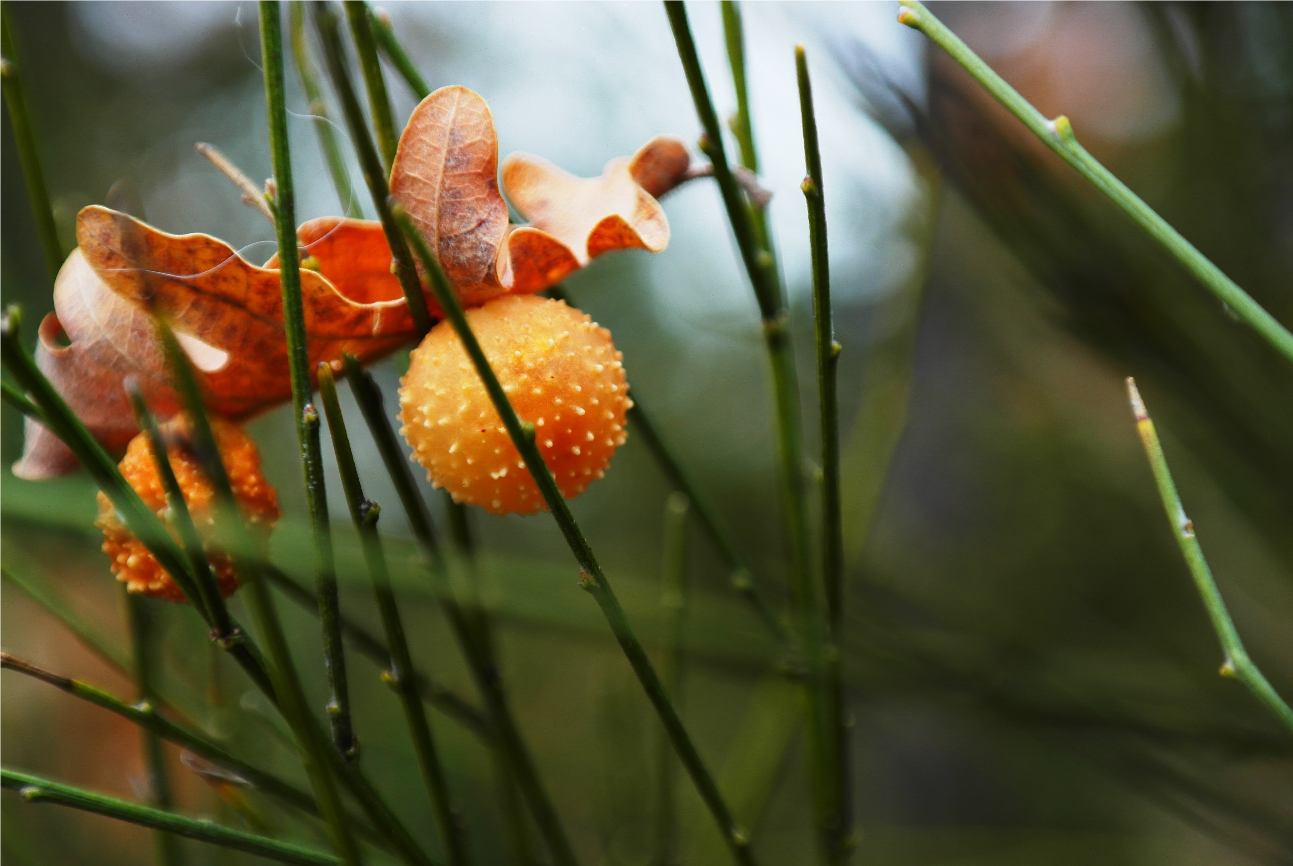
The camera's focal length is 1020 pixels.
Tell me the distance from the camera to the dried orange leaf @ (201, 322). Report lengths in centimetres. A rough figure will do. Use a full sentence.
=> The photo places the dried orange leaf @ (201, 322) at a depth of 8cm.
please estimate depth for the spot at pixel (226, 360)
Report lengths in centimetres. A rough figure will do. Use a full sentence.
=> Looking through the camera, the spot at pixel (226, 360) is about 8cm away.
Where along the depth axis is the spot at pixel (511, 289), counting from the camera in centimetres? A rough figure will do. Use a full sentence.
=> The spot at pixel (511, 289) lies at roughly 8cm from the camera.
